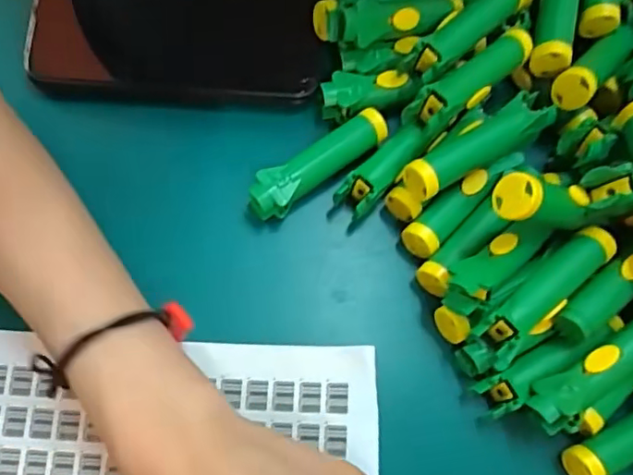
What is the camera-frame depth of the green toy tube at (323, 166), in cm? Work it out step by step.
Opposite edges: (249, 211), (379, 113)
Real span parallel to the image plane ≈ 8.6 cm
Span in the image = √((379 − 249)² + (211 − 113)²) = 163 px
Focal length ≈ 560 px
Distance = focal length × real span ÷ span in the image = 560 × 8.6 ÷ 163 = 29.5 cm
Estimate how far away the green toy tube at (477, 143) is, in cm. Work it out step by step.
Opposite edges: (408, 193), (552, 106)
Real span parallel to the image plane ≈ 8.4 cm
Span in the image = √((552 − 408)² + (193 − 106)²) = 168 px
Distance = focal length × real span ÷ span in the image = 560 × 8.4 ÷ 168 = 28.0 cm
